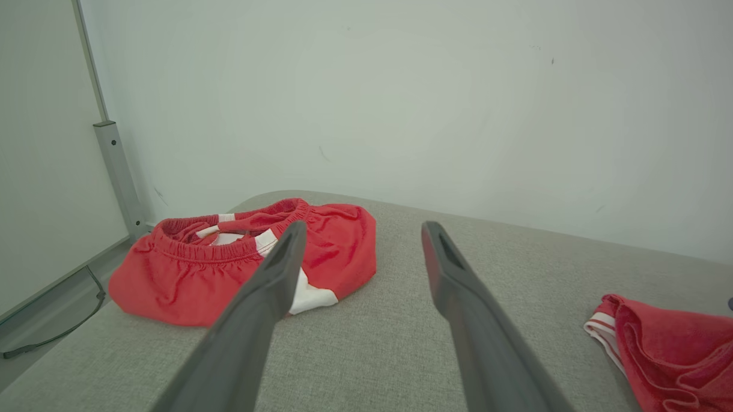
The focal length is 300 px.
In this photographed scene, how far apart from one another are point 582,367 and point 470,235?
17.8cm

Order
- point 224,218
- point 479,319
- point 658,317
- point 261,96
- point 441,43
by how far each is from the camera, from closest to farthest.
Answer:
point 479,319, point 658,317, point 224,218, point 441,43, point 261,96

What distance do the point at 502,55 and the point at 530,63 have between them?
0.150 ft

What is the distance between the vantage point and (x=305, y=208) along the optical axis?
29.8cm

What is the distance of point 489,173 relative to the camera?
1.778 feet

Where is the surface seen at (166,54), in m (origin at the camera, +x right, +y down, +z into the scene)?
(-0.394, -0.300, 0.551)

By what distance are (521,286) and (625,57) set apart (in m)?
0.417

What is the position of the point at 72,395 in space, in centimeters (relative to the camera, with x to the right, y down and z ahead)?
(-18.9, 12.2, 17.5)

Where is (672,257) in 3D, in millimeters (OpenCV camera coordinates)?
(413, 70, 386)

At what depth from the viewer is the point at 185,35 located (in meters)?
0.529

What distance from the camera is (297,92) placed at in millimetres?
540

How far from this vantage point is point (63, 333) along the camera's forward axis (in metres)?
0.535

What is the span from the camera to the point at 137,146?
66.0cm

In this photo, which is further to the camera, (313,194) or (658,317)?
(313,194)

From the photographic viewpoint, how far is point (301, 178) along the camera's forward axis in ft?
2.018

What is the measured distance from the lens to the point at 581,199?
0.534 meters

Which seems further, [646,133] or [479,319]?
[646,133]

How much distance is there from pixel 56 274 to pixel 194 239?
535 mm

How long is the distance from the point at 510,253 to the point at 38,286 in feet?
2.703

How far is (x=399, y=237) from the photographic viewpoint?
342 mm

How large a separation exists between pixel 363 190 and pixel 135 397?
47.2 cm

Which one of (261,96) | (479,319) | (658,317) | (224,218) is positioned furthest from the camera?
(261,96)
